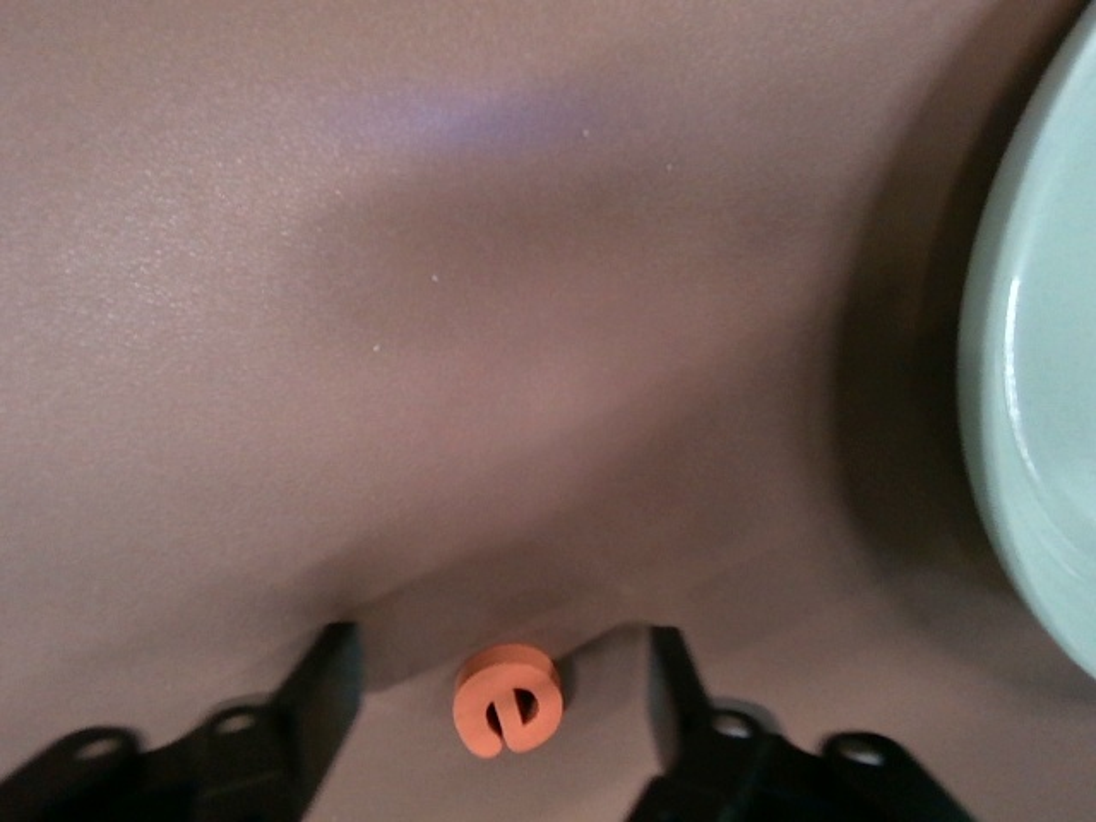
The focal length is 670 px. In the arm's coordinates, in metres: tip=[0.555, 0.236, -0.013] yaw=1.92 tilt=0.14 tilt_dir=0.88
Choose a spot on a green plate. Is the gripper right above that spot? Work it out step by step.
Green plate: pixel (1040, 283)
Spot straight below the gripper: (508, 654)
Offset right in the picture ≈ 0.110 m
Offset up in the picture ≈ 0.090 m
Picture right, in the arm's axes = (cos(yaw), sin(yaw)) = (cos(1.92), sin(1.92)) = (-0.342, 0.940)
Picture up, in the arm's axes = (-sin(yaw), cos(yaw)) = (-0.940, -0.342)
Move = offset right * picture right + offset up * picture up = 0.110 * (-0.342, 0.940) + 0.090 * (-0.940, -0.342) = (-0.122, 0.073) m
Goal = tip + move = (0.555, 0.236) + (-0.122, 0.073) = (0.433, 0.309) m
Distance to move = sqrt((-0.122)^2 + 0.073^2) = 0.142 m
Lined up (within 0.02 m)? 0.142 >= 0.02, so no
